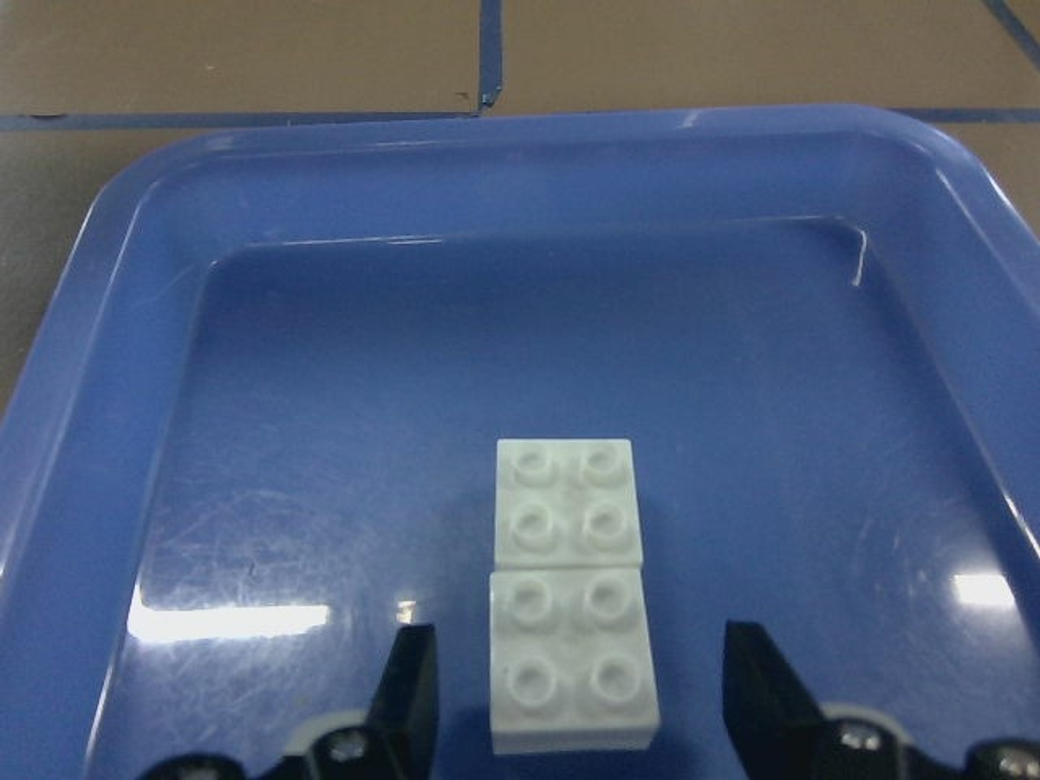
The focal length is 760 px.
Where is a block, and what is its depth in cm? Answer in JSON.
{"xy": [572, 665], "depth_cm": 15.0}
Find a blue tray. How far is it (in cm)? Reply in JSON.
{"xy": [304, 320], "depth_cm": 23.1}
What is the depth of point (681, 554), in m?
0.185
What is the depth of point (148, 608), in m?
0.176
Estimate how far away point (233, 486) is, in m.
0.196
